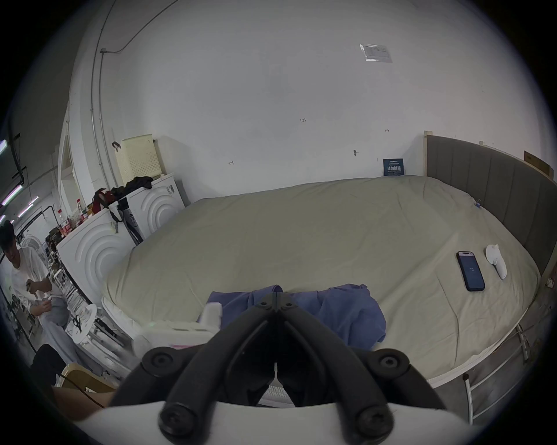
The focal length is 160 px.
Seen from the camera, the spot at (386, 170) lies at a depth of 1049 millimetres.
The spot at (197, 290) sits 441 millimetres from the camera.
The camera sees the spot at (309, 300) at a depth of 273 millimetres.
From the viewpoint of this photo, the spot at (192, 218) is 1021 millimetres away.
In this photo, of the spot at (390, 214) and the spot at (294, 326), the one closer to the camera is the spot at (294, 326).
